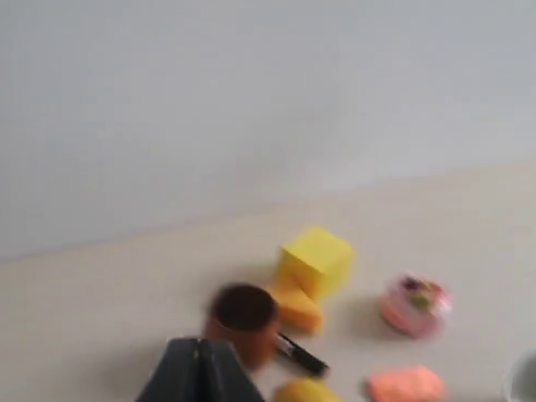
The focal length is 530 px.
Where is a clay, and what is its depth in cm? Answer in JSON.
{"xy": [404, 387], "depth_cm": 51.0}
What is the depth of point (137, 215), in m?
0.68
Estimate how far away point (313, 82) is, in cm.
64.0
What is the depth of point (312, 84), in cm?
64.0
